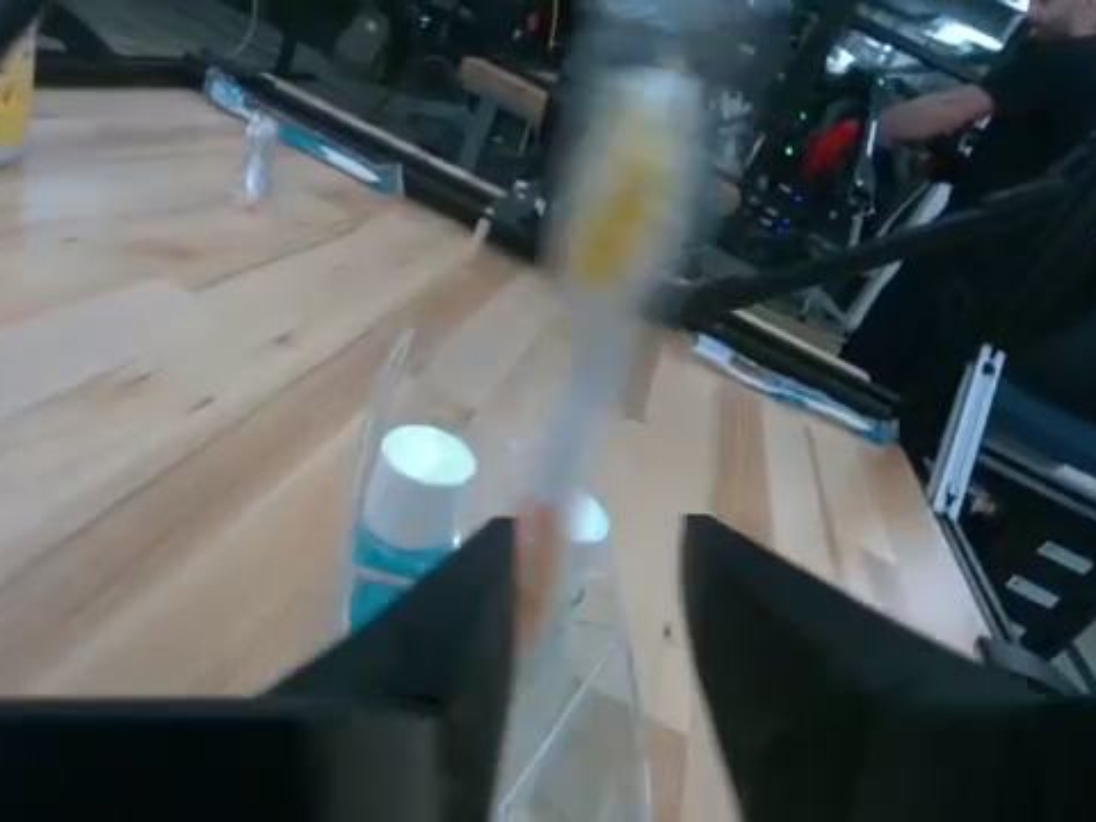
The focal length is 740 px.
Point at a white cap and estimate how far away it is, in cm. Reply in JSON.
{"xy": [425, 469], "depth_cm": 17.2}
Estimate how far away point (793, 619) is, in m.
0.07
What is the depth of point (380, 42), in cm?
457.3
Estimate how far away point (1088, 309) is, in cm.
272.1
